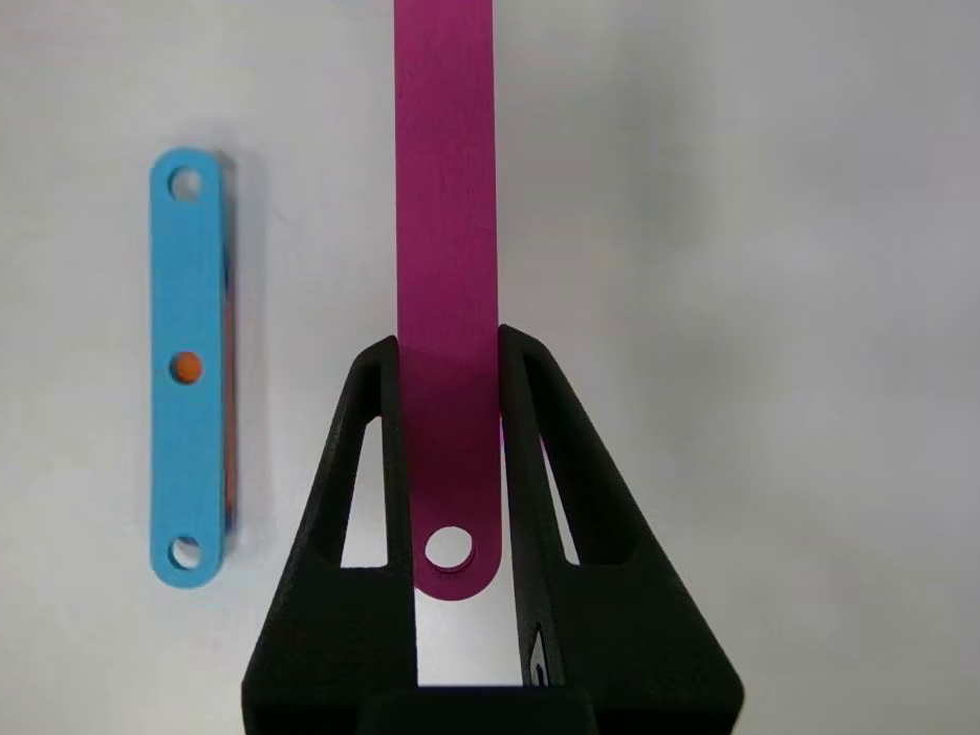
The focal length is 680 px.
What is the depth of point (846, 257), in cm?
17.9
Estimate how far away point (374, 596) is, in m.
0.085
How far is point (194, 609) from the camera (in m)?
0.197
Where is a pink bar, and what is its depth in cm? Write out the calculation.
Position in the image: (443, 59)
Endpoints: (399, 300), (497, 298)
Size in pixels = √((497 - 399)² + (300 - 298)²) = 98 px
True size ≈ 1.8 cm
Depth = focal length · true size / size in pixels = 680 · 1.8 / 98 = 12.5 cm
